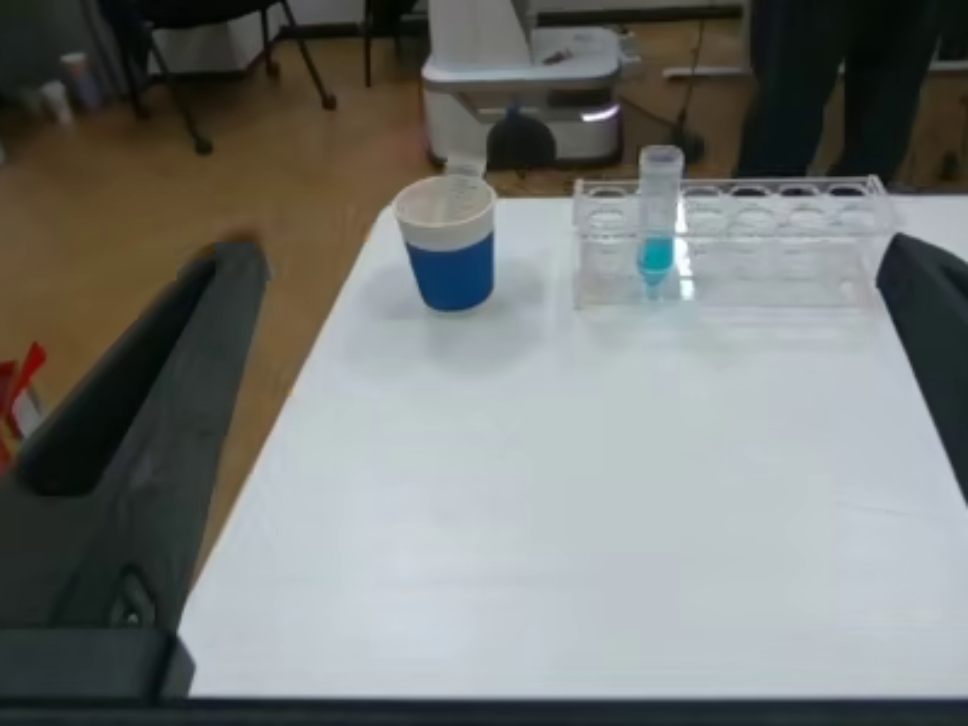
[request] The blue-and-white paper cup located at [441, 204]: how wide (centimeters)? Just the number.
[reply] 6
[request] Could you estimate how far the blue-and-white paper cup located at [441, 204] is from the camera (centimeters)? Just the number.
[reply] 61
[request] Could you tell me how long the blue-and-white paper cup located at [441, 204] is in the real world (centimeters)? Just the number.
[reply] 10
